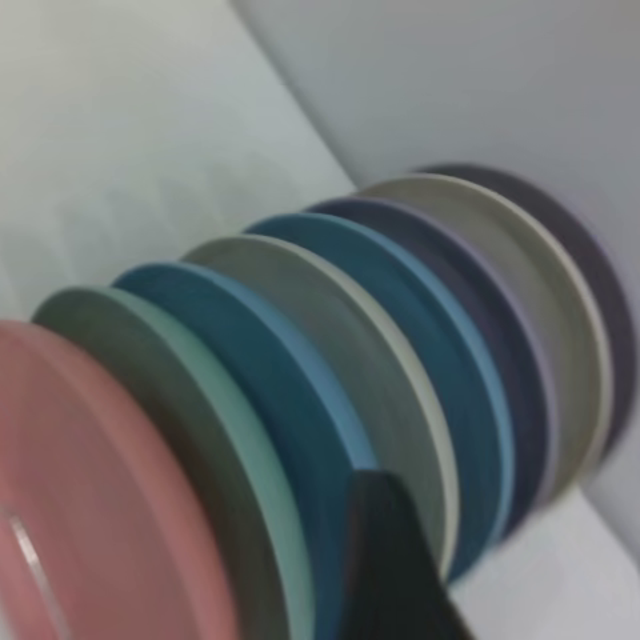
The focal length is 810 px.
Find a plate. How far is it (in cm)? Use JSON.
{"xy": [375, 363], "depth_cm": 28.8}
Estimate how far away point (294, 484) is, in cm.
26.7
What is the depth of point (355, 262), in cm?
32.0
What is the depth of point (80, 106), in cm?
52.9
